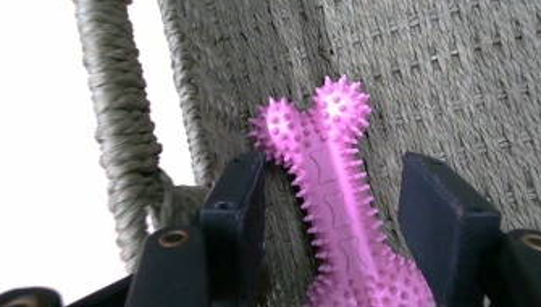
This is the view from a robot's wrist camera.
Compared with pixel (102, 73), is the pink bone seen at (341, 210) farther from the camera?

Yes.

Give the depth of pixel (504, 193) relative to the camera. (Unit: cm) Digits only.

16.3

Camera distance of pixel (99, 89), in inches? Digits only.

3.2

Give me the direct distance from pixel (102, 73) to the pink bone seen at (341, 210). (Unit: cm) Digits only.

10.9

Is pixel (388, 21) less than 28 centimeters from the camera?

Yes.

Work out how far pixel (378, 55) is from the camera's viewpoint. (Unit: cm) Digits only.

18.0

